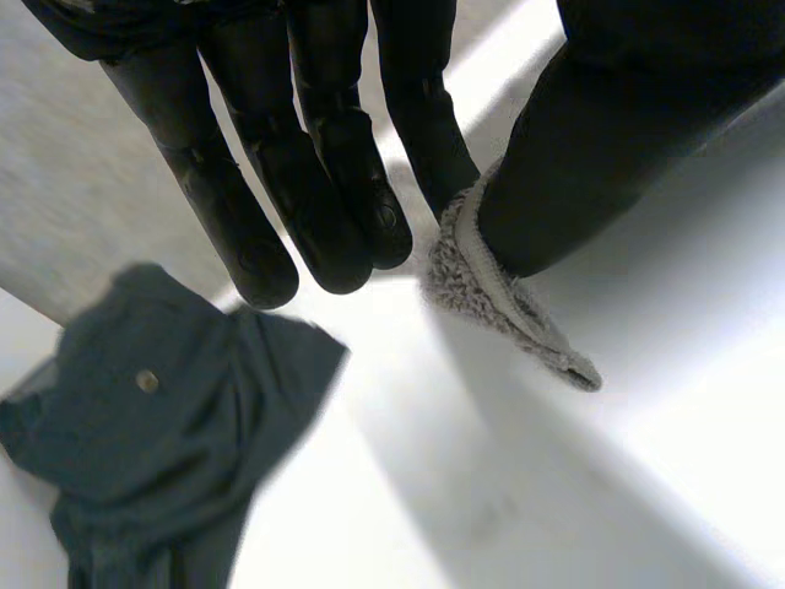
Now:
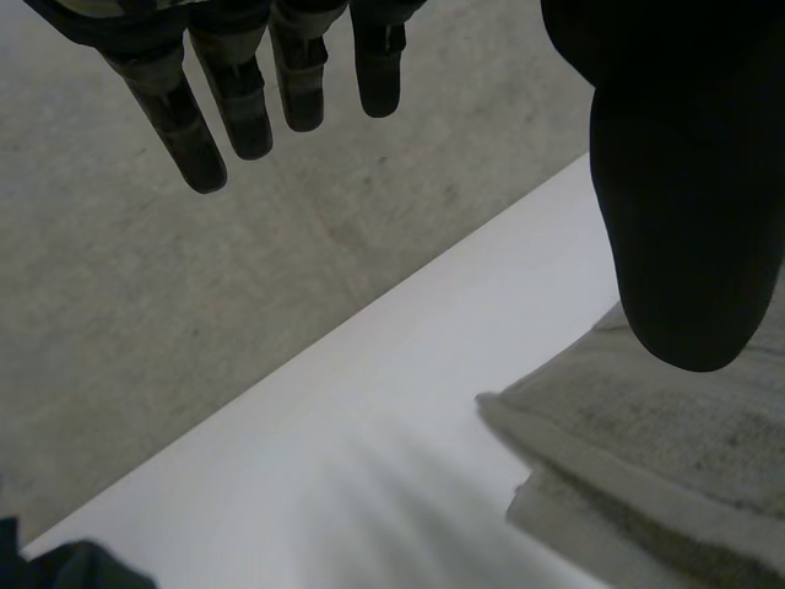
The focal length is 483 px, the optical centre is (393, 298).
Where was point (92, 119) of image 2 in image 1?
out of view
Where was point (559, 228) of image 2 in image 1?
out of view
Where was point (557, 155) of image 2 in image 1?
out of view
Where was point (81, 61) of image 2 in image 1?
out of view
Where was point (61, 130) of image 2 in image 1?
out of view
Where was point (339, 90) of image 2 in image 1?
out of view
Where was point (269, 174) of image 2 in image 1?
out of view
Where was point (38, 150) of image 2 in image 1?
out of view
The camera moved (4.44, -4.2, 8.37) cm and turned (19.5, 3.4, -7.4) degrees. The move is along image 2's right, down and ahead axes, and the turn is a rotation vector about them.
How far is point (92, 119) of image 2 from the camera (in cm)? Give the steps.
In image 1: out of view, so can't triangulate
Depth ≈ 54.3 cm
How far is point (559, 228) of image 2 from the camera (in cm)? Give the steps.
In image 1: out of view, so can't triangulate
Depth ≈ 57.3 cm
